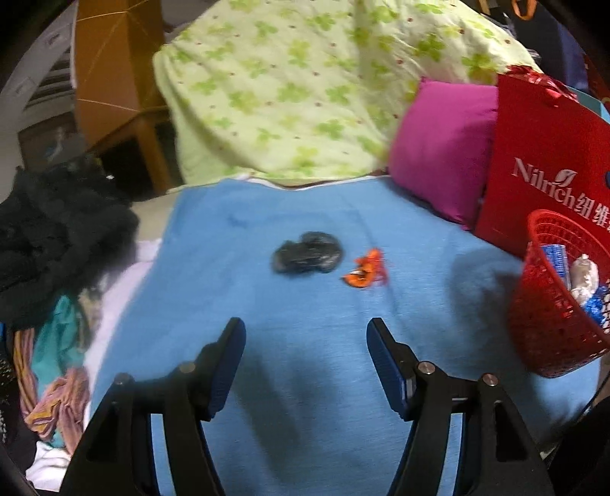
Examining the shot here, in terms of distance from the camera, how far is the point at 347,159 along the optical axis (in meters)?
0.80

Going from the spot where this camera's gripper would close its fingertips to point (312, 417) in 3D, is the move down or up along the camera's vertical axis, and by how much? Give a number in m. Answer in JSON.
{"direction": "down", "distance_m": 0.131}

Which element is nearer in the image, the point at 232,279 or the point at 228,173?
the point at 232,279

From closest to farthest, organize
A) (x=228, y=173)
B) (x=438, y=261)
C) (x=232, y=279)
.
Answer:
(x=438, y=261), (x=232, y=279), (x=228, y=173)

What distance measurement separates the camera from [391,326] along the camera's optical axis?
28.2 centimetres

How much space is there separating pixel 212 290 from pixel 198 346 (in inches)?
4.80

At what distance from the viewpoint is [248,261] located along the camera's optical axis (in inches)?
17.92

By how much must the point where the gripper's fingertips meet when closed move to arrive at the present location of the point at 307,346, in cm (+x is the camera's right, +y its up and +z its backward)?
(0.4, -7.3, -15.7)

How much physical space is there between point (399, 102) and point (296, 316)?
806mm

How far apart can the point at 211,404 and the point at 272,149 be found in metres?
0.87

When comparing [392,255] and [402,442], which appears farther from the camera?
[392,255]

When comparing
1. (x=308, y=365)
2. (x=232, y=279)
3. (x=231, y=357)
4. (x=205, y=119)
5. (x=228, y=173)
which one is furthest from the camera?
(x=228, y=173)

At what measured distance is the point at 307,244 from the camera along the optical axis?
1.218 ft

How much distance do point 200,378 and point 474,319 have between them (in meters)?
0.34

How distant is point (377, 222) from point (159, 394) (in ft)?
1.58

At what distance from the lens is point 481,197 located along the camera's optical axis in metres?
0.36

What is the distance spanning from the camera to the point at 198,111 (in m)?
0.73

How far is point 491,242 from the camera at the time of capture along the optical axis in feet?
1.19

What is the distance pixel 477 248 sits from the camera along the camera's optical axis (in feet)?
1.19

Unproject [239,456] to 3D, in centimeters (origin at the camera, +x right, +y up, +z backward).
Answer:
(-7.1, -21.2, -18.2)

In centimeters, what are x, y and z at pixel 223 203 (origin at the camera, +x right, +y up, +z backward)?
(-23.0, 16.7, -62.2)

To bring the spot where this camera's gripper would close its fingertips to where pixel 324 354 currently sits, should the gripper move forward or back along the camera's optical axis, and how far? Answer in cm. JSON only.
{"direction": "forward", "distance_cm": 14.3}

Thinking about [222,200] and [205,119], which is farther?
[205,119]

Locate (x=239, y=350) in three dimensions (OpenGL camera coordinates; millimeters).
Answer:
(-31, -42, -104)

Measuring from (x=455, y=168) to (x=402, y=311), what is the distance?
13.09 inches

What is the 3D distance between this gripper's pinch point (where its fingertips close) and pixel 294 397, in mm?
159

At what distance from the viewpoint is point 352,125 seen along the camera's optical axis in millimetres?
808
